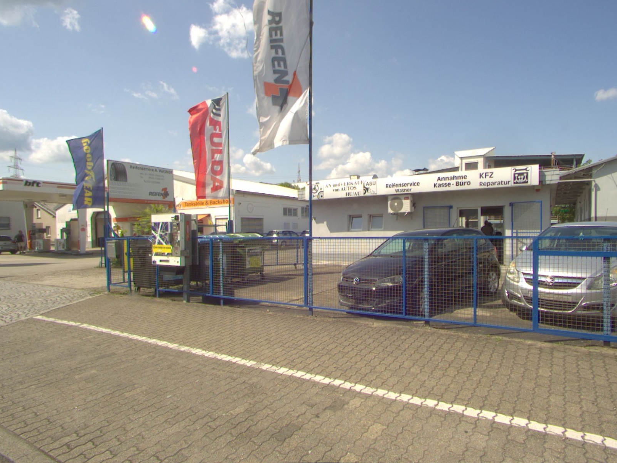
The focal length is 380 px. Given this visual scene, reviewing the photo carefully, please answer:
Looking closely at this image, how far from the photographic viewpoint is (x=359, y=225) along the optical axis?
1682 cm

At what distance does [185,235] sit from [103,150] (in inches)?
496

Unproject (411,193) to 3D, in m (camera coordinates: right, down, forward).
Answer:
(3.89, -1.38, 14.18)

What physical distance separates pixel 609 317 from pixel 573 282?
3.15 ft

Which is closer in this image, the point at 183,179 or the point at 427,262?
the point at 427,262

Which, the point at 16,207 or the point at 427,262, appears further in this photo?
the point at 16,207

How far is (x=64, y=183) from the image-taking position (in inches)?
1084

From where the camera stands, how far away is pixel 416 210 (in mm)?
14741

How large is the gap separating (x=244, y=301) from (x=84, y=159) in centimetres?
1391

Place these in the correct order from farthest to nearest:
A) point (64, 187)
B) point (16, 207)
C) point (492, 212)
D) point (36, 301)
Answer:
point (16, 207)
point (64, 187)
point (492, 212)
point (36, 301)

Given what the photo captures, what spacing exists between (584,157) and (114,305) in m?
77.7

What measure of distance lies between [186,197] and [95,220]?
15.6 m

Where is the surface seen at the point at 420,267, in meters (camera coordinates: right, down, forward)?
(1.61, 0.50, 5.36)

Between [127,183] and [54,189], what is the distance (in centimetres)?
2131

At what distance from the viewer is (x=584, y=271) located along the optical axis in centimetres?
498

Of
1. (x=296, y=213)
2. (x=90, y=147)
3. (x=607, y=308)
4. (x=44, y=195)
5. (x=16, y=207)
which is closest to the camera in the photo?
(x=607, y=308)

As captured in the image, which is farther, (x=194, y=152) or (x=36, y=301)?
(x=194, y=152)

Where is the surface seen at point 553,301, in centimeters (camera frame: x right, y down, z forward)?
(336, 92, 504)

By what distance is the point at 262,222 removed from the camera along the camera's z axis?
109ft

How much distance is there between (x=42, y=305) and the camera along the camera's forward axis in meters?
8.00

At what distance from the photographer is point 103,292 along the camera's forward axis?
31.4 feet

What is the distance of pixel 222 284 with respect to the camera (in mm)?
7458

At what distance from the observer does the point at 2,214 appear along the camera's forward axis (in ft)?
166
